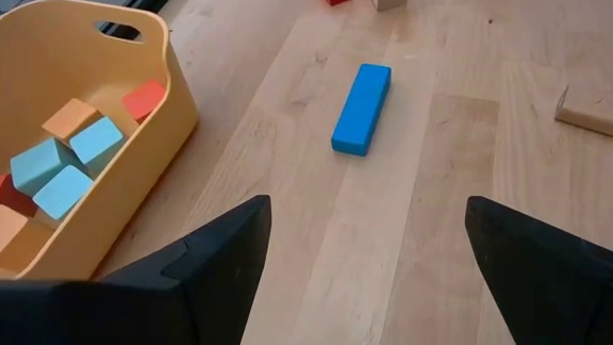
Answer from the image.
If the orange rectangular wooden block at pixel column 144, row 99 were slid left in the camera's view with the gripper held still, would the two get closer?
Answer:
no
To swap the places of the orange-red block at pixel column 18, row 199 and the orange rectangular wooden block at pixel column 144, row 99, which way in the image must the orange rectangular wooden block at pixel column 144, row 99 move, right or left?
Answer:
left
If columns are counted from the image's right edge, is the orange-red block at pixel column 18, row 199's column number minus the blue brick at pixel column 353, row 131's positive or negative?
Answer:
positive
